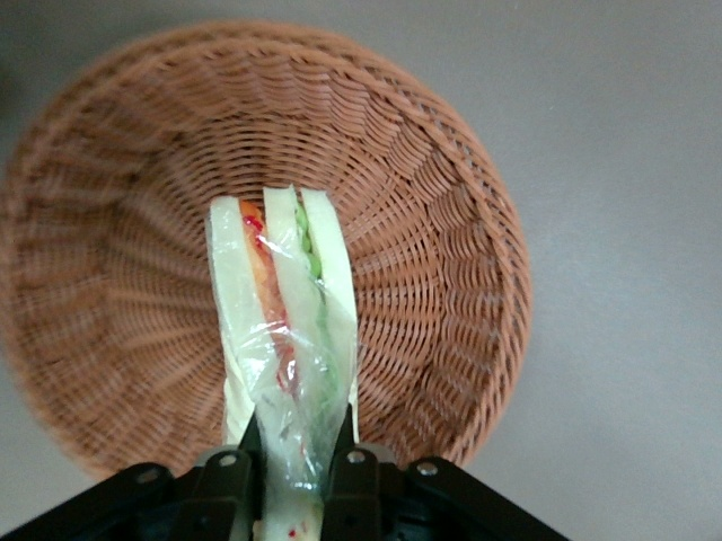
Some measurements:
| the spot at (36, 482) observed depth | 33 centimeters |
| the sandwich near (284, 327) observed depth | 15 centimeters |
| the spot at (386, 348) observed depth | 28 centimeters |
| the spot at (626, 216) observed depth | 27 centimeters |
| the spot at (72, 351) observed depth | 27 centimeters |
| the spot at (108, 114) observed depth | 22 centimeters |
